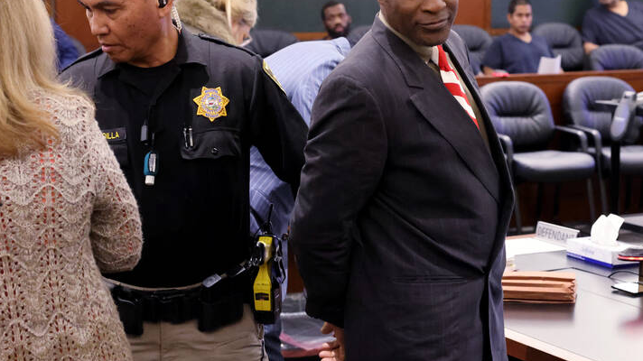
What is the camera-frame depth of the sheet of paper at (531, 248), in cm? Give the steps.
Opposite edges: (505, 254), (565, 244)
Physical span parallel to the image plane ~ 17.1 cm
Apparent span = sqrt((565 - 505)**2 + (254 - 244)**2) = 61 px
Focal length ~ 1140 px
Depth = focal length * physical span / apparent span = 1140 * 17.1 / 61 = 319.6 cm
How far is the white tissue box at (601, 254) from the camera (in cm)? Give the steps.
Opposite edges: (567, 255), (634, 264)
Physical span parallel to the image plane ~ 18.2 cm
Apparent span = sqrt((634 - 567)**2 + (264 - 255)**2) = 68 px
Depth = focal length * physical span / apparent span = 1140 * 18.2 / 68 = 305.1 cm
